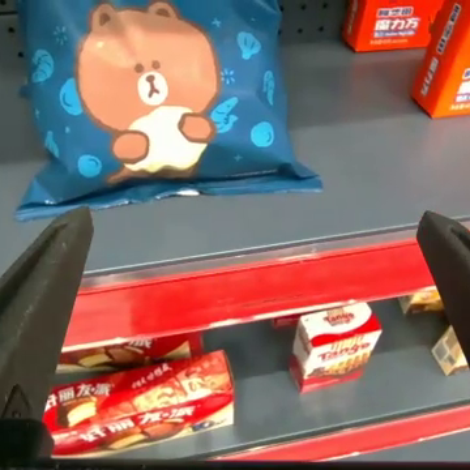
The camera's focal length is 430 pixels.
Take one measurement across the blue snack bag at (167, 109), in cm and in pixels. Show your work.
Physical span ≈ 16.4 cm
Edges: (34, 109), (286, 109)
Span in pixels = 286 − 34 = 252 px
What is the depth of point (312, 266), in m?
0.289
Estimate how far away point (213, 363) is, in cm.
55.0
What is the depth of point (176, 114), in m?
0.259
